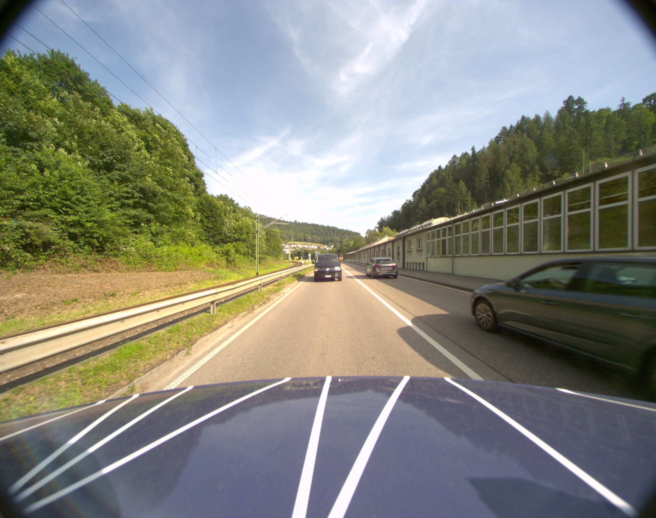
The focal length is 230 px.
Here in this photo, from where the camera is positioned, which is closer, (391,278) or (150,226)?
(391,278)

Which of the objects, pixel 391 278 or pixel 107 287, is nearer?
pixel 107 287

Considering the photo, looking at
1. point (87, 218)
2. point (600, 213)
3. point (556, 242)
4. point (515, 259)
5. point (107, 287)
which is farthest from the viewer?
point (87, 218)

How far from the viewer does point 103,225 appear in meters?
14.5

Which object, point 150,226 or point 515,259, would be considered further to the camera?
point 150,226

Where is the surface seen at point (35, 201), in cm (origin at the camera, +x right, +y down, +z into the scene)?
(-1462, -299, 1148)

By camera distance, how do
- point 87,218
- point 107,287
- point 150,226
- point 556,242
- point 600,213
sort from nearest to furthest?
point 600,213
point 556,242
point 107,287
point 87,218
point 150,226

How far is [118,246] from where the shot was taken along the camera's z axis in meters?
16.1

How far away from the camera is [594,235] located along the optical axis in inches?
308

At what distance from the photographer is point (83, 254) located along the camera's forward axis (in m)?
13.8

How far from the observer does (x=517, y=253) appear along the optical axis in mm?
11174

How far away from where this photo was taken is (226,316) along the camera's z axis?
6.32 meters

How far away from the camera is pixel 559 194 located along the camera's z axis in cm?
904

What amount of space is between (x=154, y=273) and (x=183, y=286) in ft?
12.0

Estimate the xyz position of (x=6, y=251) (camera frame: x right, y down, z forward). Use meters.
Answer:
(-13.69, -0.43, 9.79)

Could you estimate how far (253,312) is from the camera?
7253 millimetres

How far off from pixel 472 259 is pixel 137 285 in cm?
2091

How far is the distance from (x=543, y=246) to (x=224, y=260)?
33.7 m

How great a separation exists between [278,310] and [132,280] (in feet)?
41.9

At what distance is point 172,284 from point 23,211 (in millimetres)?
7828

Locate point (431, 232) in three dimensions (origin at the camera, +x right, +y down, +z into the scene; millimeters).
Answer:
(9229, -2606, 20744)

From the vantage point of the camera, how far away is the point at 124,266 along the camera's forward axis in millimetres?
16381

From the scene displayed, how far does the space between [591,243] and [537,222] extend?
239 cm
